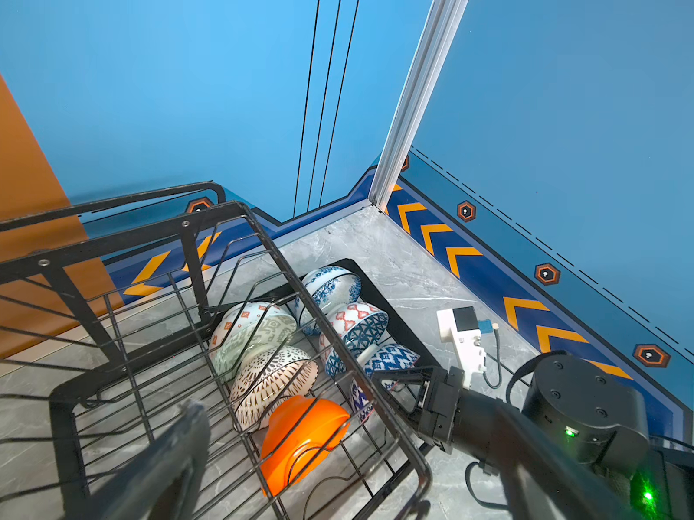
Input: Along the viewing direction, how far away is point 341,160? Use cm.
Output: Roughly 62.0 cm from the viewpoint.
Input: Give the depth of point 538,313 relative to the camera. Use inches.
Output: Estimated at 24.2 in.
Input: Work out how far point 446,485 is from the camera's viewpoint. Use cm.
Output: Point 446,485 sits about 40.2 cm away.
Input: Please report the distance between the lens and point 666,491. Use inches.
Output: 8.3 in, roughly.
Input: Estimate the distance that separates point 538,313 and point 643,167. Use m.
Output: It's about 0.308 m.
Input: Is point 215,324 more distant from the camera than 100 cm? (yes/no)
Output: No
